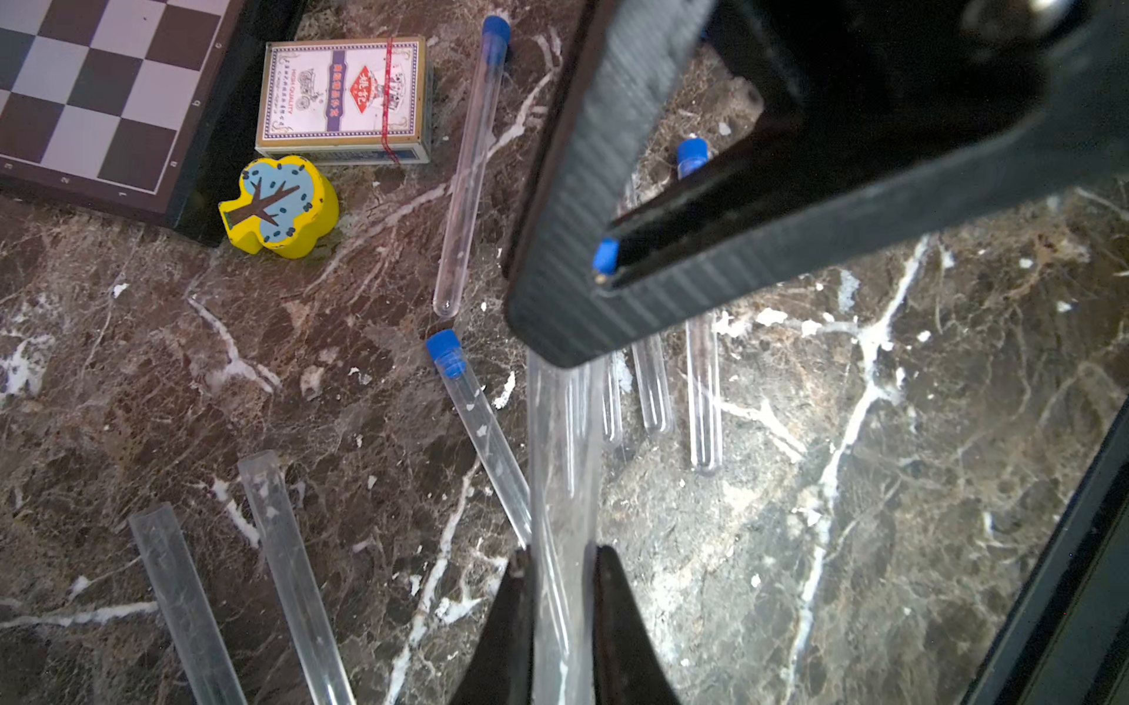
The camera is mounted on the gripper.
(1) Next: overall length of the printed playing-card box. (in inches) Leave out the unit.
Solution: 3.6
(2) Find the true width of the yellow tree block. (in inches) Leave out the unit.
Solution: 2.2
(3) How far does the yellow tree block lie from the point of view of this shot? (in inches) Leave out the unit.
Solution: 8.1
